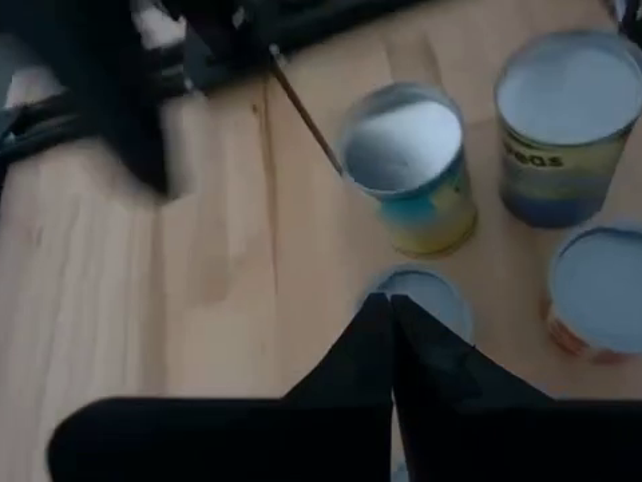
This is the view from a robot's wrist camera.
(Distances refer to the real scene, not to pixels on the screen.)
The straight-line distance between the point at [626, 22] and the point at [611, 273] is 25.1 cm.
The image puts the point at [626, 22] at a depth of 32.6 cm.
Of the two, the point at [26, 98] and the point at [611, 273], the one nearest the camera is the point at [611, 273].
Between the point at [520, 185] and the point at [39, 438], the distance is 48.3 cm.
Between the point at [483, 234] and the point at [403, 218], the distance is 8.9 cm.
